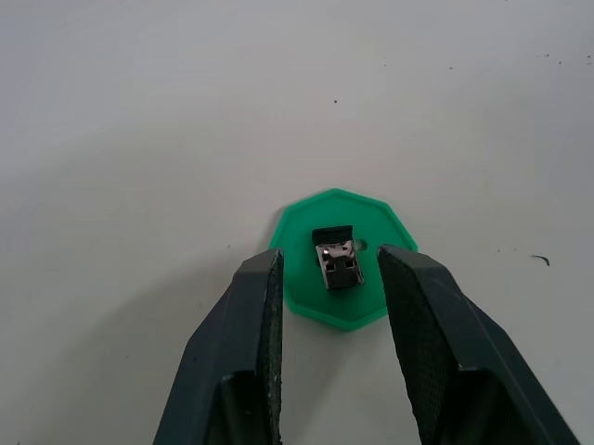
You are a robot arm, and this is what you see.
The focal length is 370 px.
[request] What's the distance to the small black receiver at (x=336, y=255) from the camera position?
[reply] It's about 11.4 cm away.
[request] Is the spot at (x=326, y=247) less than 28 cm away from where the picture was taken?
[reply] Yes.
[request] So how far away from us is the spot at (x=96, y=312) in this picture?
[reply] Depth: 11.1 cm.
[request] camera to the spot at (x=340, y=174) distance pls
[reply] Roughly 13.7 cm from the viewpoint.
